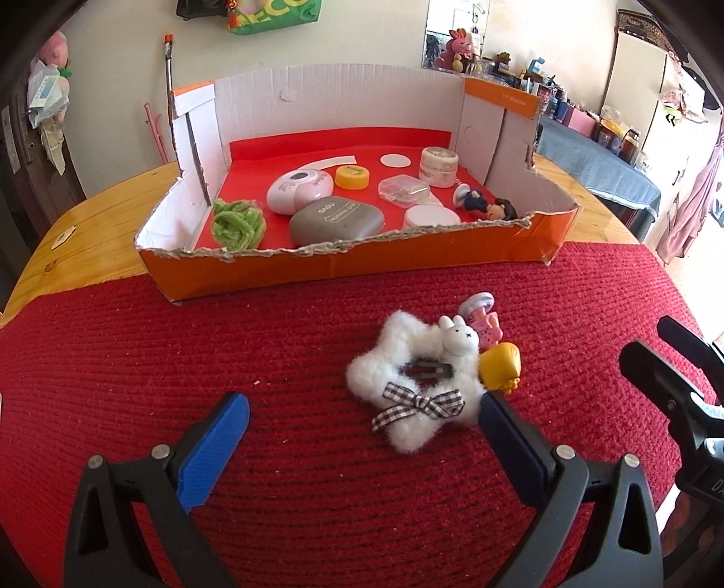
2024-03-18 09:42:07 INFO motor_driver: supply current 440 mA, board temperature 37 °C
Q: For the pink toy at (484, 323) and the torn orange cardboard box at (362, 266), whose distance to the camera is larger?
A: torn orange cardboard box
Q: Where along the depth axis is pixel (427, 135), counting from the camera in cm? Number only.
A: 27.5
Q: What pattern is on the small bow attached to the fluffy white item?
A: The bow has a black and white checked pattern.
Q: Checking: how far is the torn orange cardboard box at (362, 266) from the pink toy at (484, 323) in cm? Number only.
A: 6.9
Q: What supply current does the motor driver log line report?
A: The log line reports a supply current of 440 mA.
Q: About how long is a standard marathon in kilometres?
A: A standard marathon is about 42.2 kilometres long.
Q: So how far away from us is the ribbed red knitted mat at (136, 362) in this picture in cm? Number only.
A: 11.7
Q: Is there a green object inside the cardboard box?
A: Yes, there is.
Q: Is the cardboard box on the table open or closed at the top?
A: The cardboard box is open at the top.
